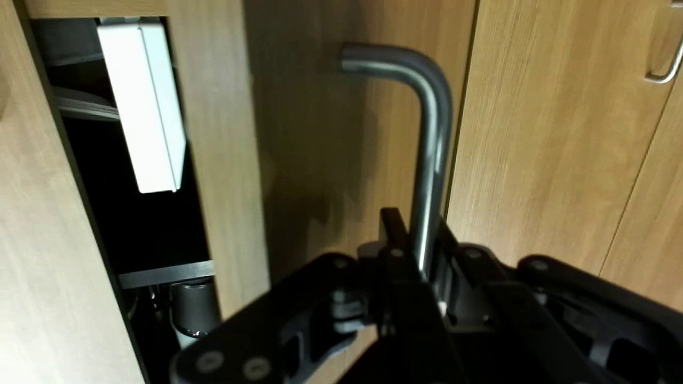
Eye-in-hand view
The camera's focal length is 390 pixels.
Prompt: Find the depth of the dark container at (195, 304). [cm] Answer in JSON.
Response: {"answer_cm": 55.9}

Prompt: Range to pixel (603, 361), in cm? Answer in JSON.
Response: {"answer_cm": 10.4}

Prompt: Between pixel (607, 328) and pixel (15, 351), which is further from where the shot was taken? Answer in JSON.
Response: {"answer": "pixel (15, 351)"}

